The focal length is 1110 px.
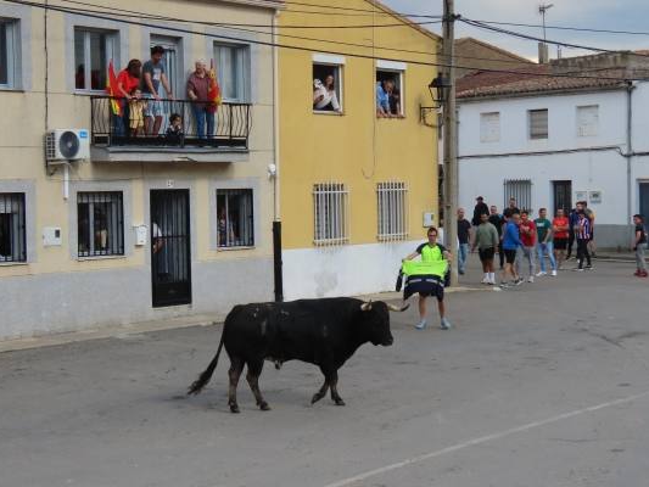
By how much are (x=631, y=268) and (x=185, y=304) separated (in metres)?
15.5

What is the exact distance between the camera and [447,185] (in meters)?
24.9

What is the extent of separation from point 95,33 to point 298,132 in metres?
4.94

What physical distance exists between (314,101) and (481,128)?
2025 cm

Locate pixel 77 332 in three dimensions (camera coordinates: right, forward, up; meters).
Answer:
(-4.04, 18.13, -1.46)

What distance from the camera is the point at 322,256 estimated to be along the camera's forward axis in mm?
22784

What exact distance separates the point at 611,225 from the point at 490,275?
42.5 feet

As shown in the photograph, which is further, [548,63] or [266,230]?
[548,63]

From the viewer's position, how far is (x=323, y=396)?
11.6 metres

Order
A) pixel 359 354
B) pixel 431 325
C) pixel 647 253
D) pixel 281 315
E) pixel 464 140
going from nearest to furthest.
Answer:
pixel 281 315 → pixel 359 354 → pixel 431 325 → pixel 647 253 → pixel 464 140

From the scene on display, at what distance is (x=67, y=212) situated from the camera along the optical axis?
59.5ft

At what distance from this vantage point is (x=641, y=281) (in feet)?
85.9

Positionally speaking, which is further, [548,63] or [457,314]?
[548,63]

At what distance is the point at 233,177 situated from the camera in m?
20.9

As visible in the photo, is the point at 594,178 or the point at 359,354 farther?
the point at 594,178

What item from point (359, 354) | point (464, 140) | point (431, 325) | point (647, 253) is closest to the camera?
point (359, 354)

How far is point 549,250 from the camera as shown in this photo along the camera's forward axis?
28.3 meters

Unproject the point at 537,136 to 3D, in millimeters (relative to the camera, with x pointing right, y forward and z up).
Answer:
(7695, 39812, 3848)

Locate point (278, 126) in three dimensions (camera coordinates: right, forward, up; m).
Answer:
(-0.91, 21.69, 2.30)

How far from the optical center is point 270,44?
2136cm

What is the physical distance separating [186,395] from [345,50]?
40.5 ft

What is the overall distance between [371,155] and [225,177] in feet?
14.3

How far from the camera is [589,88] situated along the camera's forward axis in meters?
37.7
